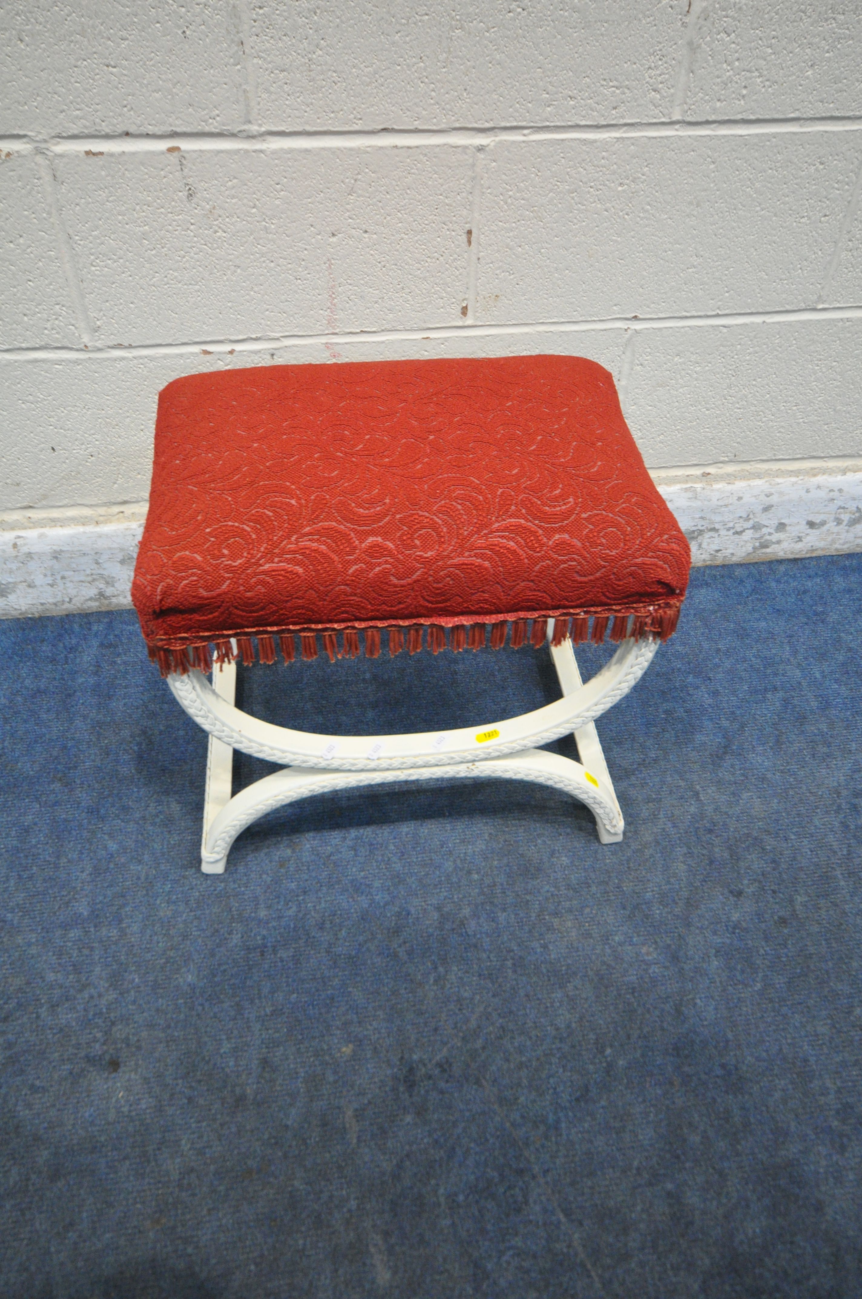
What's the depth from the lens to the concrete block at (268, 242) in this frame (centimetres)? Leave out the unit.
106.5
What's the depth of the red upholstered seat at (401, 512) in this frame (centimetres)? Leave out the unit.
81.7
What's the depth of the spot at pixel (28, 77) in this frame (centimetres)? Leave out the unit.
93.2
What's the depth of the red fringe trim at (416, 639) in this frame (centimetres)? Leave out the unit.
85.5
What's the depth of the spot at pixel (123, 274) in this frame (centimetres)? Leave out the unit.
106.8
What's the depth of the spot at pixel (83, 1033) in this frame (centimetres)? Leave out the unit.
92.7
